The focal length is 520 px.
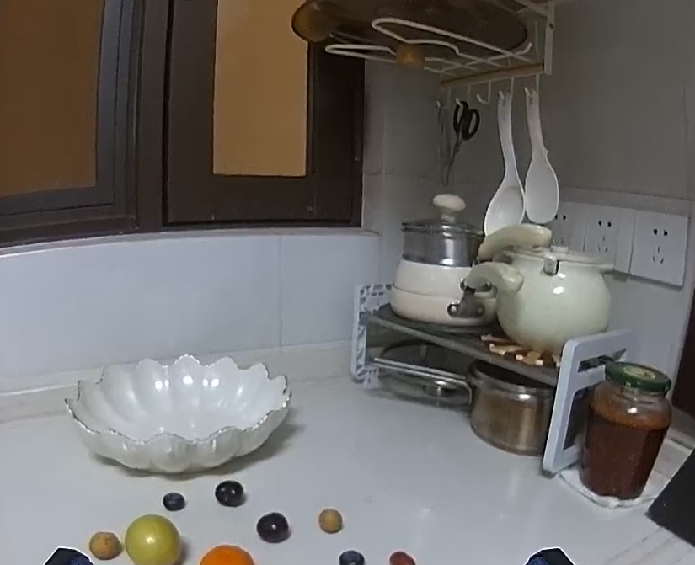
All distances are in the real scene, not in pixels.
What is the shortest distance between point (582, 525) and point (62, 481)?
1.896 ft

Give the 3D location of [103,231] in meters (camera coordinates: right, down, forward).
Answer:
(-0.394, -0.099, 0.786)

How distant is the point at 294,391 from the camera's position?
32.23 inches

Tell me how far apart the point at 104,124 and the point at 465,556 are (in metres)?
0.838

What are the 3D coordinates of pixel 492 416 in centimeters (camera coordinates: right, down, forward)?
(19.2, 16.9, 64.8)

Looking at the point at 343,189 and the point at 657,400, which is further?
the point at 343,189

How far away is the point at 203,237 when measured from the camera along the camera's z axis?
2.522 feet

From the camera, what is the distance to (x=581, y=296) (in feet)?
1.951

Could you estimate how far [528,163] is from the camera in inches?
27.79

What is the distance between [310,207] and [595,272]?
1.646ft

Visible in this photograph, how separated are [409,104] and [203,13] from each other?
0.389 metres

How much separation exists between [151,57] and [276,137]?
0.859 feet

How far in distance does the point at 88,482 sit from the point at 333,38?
66.1 cm

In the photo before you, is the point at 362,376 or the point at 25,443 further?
the point at 362,376

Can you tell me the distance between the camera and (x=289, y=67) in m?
0.886

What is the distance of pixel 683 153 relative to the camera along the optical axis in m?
0.562

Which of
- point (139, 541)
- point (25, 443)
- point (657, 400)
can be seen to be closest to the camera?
point (139, 541)

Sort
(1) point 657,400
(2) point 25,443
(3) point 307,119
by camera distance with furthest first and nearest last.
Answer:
(3) point 307,119 → (2) point 25,443 → (1) point 657,400

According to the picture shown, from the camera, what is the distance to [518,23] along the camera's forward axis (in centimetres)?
58.7

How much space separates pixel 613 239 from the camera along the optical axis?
2.194 ft

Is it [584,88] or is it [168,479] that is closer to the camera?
[168,479]

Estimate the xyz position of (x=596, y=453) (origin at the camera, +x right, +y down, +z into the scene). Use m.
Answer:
(0.289, 0.181, 0.524)

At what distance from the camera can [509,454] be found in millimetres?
627
